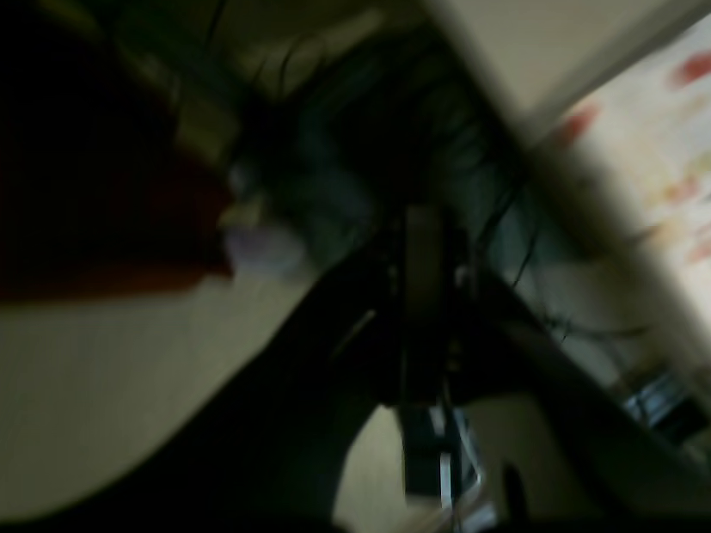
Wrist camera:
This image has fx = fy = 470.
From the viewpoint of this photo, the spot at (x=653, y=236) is 7in away.
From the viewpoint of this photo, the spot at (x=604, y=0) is 7in away.
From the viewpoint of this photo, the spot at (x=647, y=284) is 7in away.
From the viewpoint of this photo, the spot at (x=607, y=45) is 7in away.
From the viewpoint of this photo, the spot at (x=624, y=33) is 7in away.
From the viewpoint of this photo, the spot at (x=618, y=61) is 7in away.
